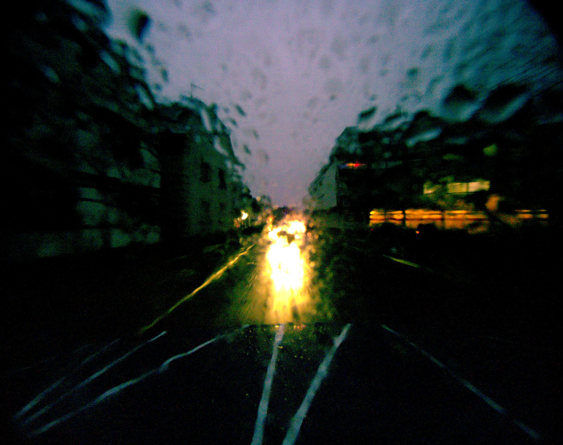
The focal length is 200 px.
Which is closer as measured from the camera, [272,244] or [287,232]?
[272,244]

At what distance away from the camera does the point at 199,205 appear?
11.7 metres

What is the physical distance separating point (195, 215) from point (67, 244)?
6.08 metres

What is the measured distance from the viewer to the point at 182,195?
33.3 feet

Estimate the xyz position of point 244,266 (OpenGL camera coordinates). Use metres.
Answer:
(-1.57, -1.71, -8.09)

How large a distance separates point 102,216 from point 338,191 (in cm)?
2283

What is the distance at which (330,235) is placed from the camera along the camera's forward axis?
2578cm

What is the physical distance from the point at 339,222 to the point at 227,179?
16472 millimetres

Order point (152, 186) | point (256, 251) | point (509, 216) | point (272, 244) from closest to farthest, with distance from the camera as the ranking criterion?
1. point (152, 186)
2. point (256, 251)
3. point (272, 244)
4. point (509, 216)

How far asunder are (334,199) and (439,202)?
36.6 ft

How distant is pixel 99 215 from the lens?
626 centimetres

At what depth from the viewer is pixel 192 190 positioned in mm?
11022

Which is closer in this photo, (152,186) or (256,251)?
(152,186)

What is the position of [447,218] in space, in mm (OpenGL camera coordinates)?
(18492, 727, -22202)

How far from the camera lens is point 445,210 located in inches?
873

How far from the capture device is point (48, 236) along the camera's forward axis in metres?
4.96

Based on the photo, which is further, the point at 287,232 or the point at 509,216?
the point at 509,216

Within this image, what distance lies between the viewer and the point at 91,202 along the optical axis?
6021mm

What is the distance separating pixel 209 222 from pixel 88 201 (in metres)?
7.21

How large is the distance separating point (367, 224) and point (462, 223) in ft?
31.7

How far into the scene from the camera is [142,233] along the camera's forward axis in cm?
785

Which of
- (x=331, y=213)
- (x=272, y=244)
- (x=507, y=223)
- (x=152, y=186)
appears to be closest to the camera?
(x=152, y=186)

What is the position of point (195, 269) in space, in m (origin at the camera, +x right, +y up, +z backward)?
(-3.23, -1.66, -7.35)
